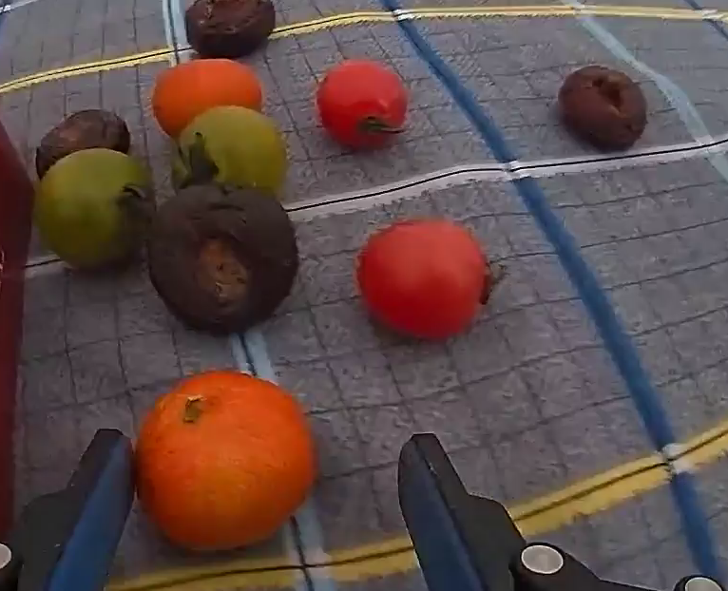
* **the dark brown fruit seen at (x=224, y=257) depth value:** 14.2 cm
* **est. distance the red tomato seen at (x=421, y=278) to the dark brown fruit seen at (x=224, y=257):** 4.9 cm
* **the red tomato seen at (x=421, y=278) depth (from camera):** 14.2 cm
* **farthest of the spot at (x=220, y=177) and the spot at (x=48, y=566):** the spot at (x=220, y=177)
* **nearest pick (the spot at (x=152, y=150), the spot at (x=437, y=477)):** the spot at (x=437, y=477)
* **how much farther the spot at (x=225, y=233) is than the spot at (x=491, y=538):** 5.7 cm
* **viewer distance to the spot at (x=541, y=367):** 15.7 cm
